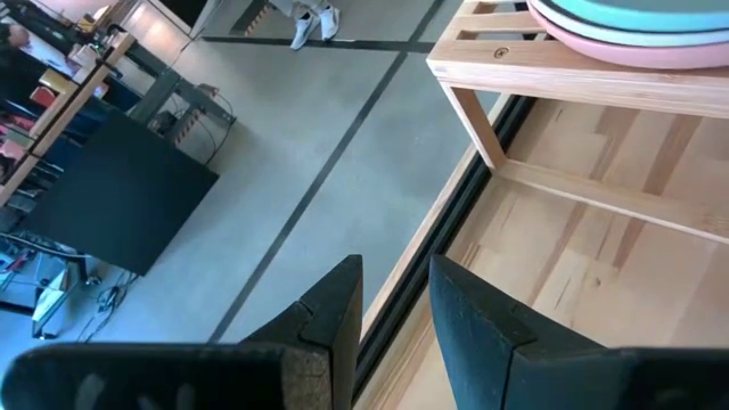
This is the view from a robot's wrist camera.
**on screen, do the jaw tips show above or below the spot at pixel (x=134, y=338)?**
Above.

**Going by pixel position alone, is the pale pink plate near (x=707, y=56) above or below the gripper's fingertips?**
Above.

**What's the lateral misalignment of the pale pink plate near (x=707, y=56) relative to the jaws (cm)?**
13.3 centimeters to the right.

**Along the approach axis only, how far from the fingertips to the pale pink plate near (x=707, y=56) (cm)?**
Roughly 7.0 centimeters.

